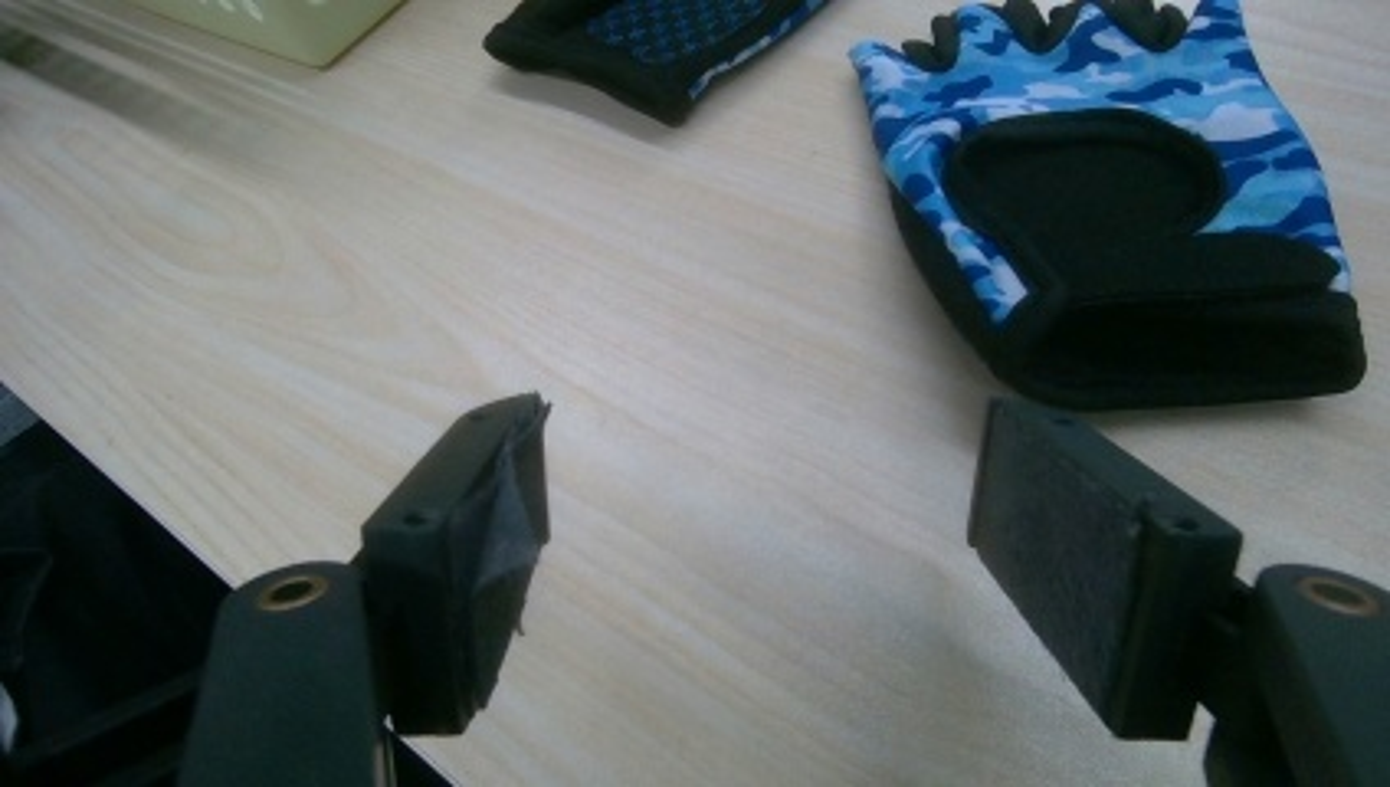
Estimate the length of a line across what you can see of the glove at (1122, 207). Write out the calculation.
True size ~ 8.0 cm
Opposite edges: (919, 265), (1314, 154)
Size in pixels = sqrt((1314 - 919)**2 + (265 - 154)**2) = 410 px
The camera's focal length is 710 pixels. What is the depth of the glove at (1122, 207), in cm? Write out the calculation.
Distance = focal length * true size / size in pixels = 710 * 8.0 / 410 = 13.9 cm
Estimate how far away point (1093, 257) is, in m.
0.132
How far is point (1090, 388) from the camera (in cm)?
12.9
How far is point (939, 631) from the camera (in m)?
0.120
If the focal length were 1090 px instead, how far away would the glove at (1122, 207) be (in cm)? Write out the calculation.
Distance = focal length * true size / size in pixels = 1090 * 8.0 / 410 = 21.3 cm
